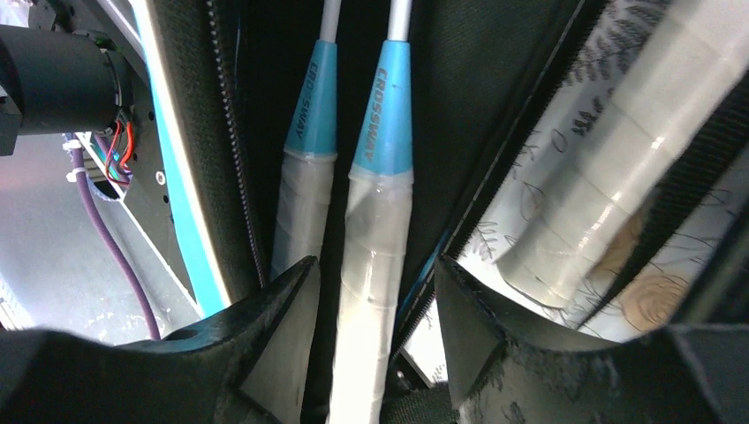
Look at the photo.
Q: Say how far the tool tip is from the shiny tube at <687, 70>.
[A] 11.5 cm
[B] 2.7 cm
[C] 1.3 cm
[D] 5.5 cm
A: [A]
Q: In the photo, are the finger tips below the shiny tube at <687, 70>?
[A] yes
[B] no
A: [A]
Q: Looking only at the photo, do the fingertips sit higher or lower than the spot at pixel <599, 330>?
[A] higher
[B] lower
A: [A]
